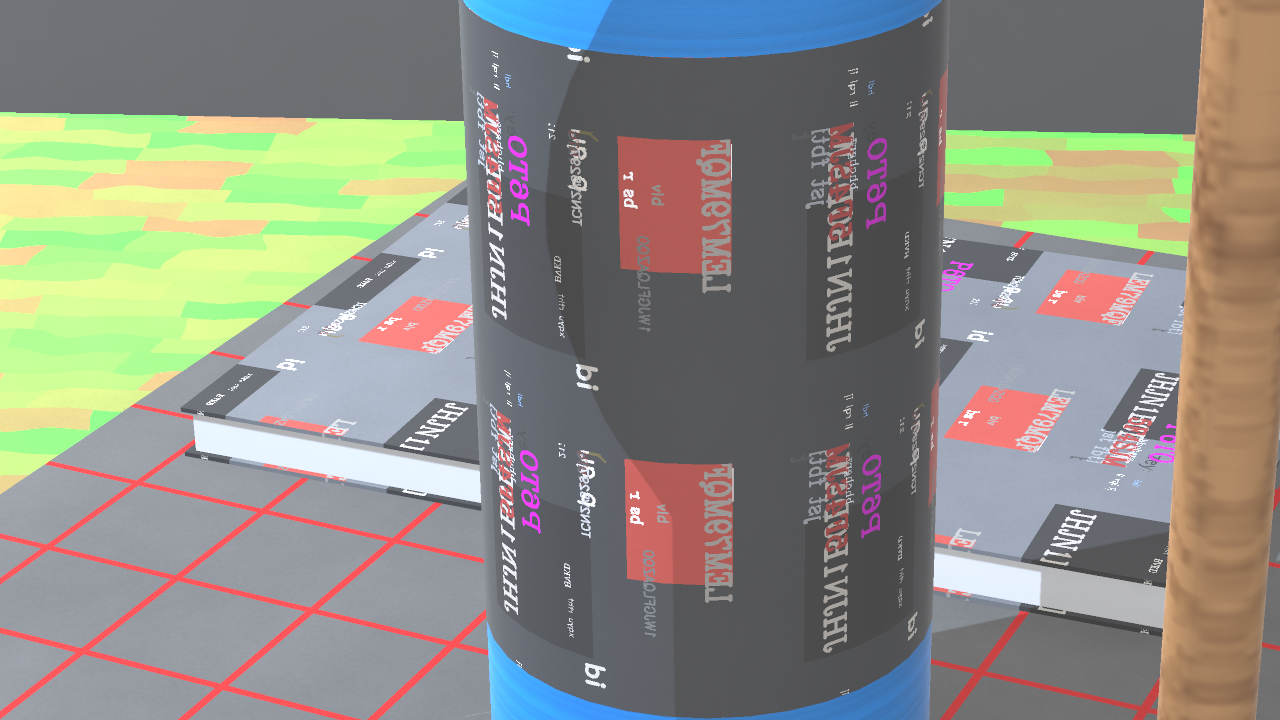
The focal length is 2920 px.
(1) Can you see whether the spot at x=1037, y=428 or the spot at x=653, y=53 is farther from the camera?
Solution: the spot at x=1037, y=428
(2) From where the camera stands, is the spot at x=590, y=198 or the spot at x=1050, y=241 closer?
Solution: the spot at x=590, y=198
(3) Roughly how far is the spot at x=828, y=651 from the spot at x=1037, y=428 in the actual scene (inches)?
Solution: 6.7 inches
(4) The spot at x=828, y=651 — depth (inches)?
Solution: 18.3 inches
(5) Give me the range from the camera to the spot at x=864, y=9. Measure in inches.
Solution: 16.6 inches
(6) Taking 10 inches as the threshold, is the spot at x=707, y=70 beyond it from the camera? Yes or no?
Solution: yes
